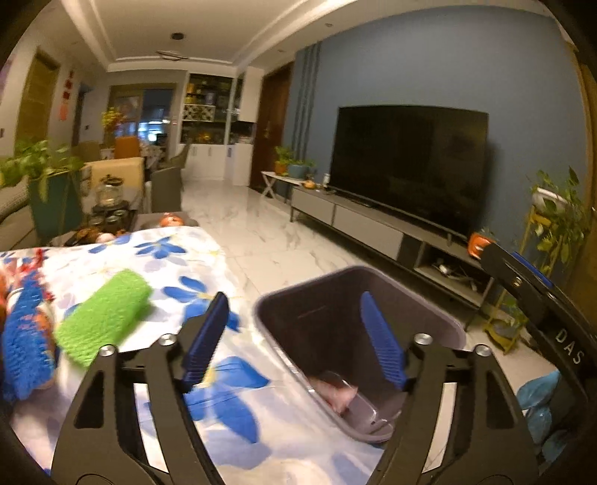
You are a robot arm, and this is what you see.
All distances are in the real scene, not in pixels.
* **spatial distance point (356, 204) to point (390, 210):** 29 centimeters
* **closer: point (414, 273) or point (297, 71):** Point (414, 273)
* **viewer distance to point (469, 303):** 94 centimeters
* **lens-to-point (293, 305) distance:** 31 centimeters
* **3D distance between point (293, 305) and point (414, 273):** 119 centimeters
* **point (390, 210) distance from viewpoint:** 175 centimeters
